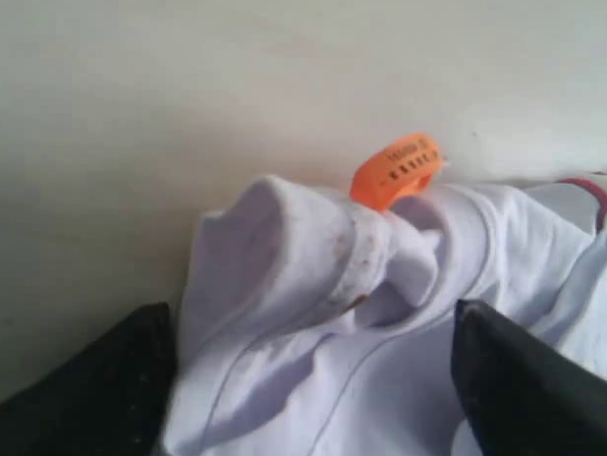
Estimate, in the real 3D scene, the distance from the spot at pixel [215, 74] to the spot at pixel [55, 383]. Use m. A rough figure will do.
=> It's about 0.10 m.
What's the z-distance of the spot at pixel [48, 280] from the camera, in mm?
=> 116 mm, roughly.
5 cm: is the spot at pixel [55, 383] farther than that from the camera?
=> Yes
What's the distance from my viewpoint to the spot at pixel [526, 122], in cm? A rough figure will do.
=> Approximately 27 cm.
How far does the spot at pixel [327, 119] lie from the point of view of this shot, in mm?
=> Approximately 174 mm.
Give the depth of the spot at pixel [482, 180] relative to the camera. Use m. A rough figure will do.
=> It's 0.24 m away.
